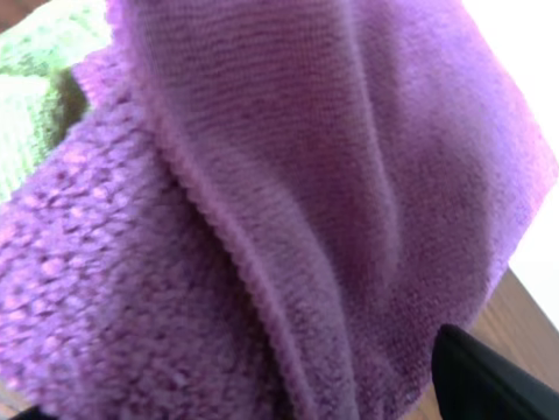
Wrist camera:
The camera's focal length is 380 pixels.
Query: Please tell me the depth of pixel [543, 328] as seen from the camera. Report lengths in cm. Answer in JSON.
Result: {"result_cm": 35.7}
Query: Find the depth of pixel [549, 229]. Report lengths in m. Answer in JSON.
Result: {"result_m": 0.313}
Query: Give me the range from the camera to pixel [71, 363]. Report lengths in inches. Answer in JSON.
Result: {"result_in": 2.4}
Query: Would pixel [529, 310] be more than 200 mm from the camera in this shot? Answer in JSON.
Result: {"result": true}
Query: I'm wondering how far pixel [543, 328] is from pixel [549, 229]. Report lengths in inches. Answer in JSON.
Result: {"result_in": 4.4}
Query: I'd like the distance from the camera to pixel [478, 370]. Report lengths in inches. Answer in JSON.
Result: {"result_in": 2.9}
